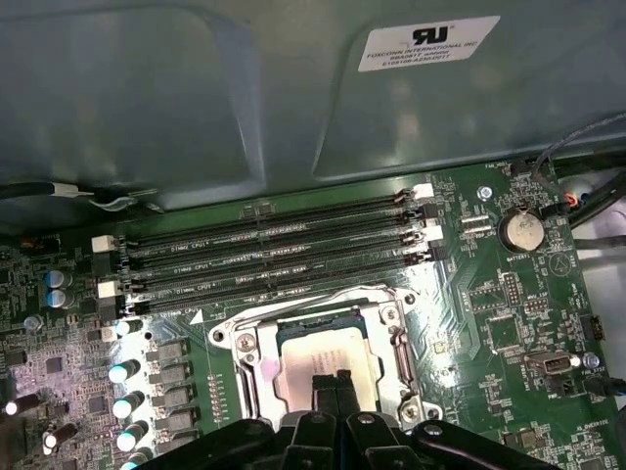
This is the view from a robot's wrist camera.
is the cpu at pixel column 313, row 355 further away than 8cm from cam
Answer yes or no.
Yes.
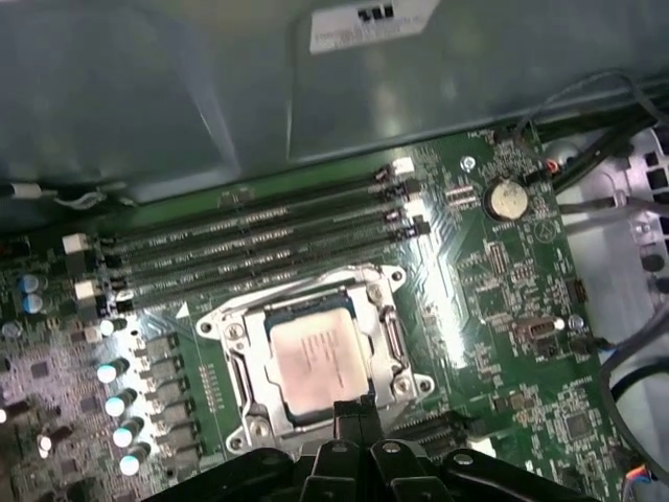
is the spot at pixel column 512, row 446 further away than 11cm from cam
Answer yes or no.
Yes.
